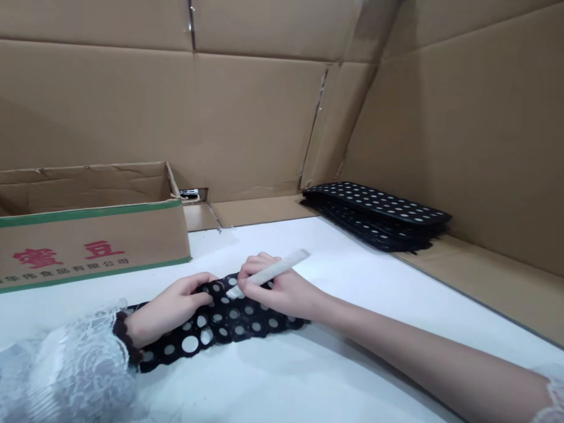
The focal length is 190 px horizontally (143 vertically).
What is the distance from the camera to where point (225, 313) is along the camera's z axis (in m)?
0.235

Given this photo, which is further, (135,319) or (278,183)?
(278,183)

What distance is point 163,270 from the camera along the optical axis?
286mm

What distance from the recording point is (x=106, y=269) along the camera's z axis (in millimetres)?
240

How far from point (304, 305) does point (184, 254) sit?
211 mm

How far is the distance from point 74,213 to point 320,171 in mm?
680

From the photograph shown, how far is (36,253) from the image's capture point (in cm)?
17.5

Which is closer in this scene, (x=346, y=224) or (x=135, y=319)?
(x=135, y=319)

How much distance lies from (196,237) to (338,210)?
360mm

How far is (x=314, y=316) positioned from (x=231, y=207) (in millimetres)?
435

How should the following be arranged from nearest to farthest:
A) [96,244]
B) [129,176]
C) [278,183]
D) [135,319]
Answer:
[135,319]
[96,244]
[129,176]
[278,183]

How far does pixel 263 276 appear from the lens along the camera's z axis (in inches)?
8.77

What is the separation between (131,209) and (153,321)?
6.66 inches

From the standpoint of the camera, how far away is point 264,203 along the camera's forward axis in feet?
2.066

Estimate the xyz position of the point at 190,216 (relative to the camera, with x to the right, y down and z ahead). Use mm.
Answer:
(-245, 17, 488)

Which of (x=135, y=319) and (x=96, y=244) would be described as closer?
(x=135, y=319)

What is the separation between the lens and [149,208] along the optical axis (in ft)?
0.709

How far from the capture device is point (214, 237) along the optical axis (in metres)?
0.413

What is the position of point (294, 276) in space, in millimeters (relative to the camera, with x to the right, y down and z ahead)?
(12, 97, 228)

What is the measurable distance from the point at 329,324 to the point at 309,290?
0.044 m

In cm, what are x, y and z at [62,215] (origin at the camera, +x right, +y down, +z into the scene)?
(-24.9, 0.5, 16.4)

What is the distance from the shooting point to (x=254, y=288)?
0.687 ft

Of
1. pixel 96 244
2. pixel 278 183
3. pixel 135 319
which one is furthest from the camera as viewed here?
pixel 278 183
